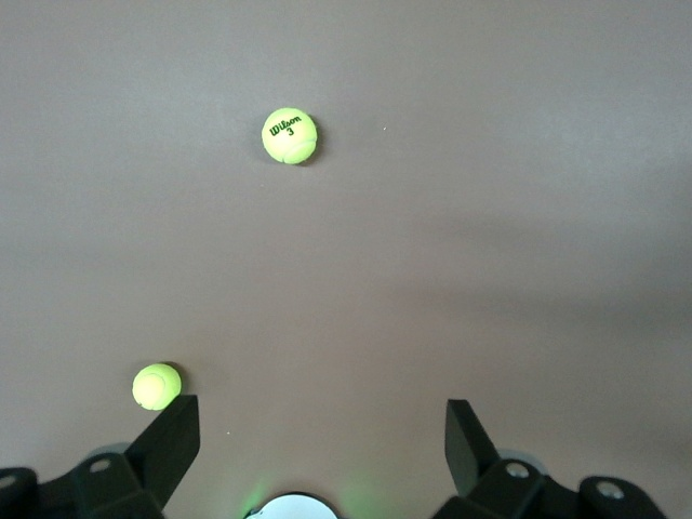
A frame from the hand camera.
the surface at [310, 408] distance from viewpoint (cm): 66.1
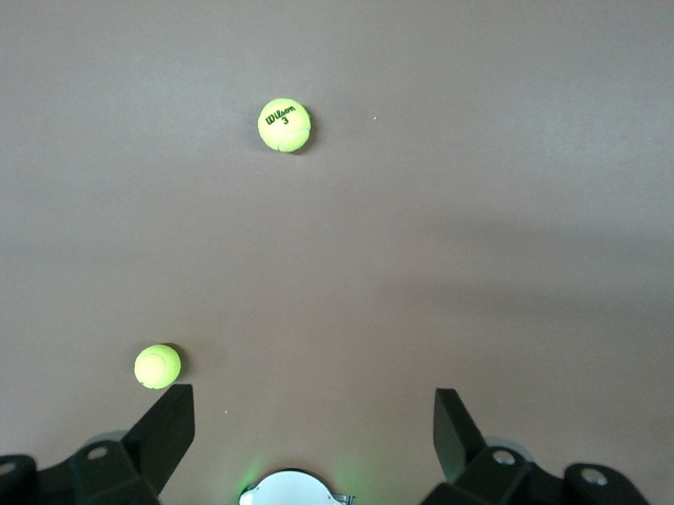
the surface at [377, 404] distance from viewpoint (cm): 67.3
